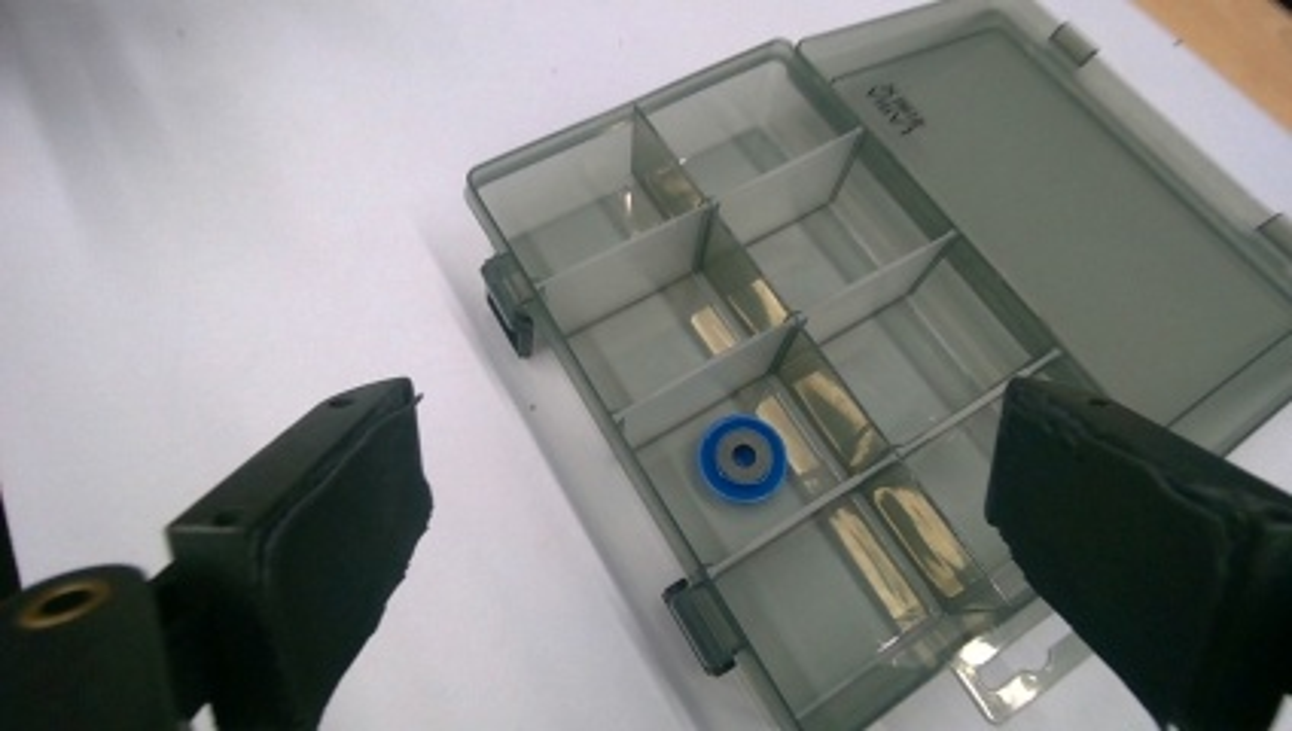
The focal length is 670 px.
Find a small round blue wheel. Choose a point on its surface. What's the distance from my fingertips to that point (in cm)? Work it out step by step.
Where the fingertips would meet: at (697, 404), depth ≈ 11.2 cm
Small round blue wheel: at (741, 449), depth ≈ 22.1 cm
Ahead = object depth - fingertip depth = 22.1 - 11.2 = 10.9 cm
Right of the fingertips ≈ 2.4 cm
Down from the fingertips ≈ 2.2 cm
Total distance = √(ahead² + right² + down²) = √(10.9² + 2.4² + 2.2²) = 11.4 cm
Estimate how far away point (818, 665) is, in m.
0.200
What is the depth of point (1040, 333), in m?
0.202
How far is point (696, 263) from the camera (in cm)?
24.2
